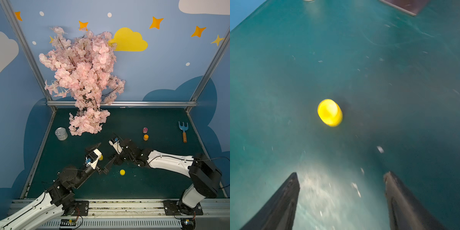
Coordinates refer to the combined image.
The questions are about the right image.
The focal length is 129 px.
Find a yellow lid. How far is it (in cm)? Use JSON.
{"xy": [330, 112], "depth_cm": 18.6}
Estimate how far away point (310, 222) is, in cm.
17.6
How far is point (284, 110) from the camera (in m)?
0.243
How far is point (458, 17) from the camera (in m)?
0.230
